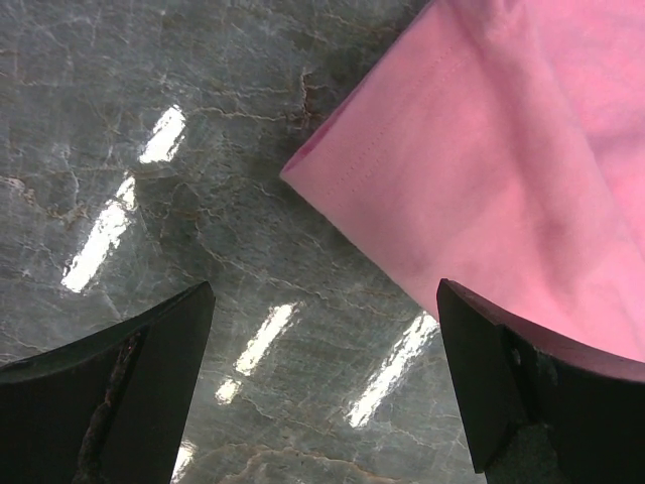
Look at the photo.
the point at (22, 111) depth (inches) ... 5.0
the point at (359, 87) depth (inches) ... 5.5
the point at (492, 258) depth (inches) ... 7.1
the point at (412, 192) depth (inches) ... 6.3
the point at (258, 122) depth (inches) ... 5.7
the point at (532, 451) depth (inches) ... 3.2
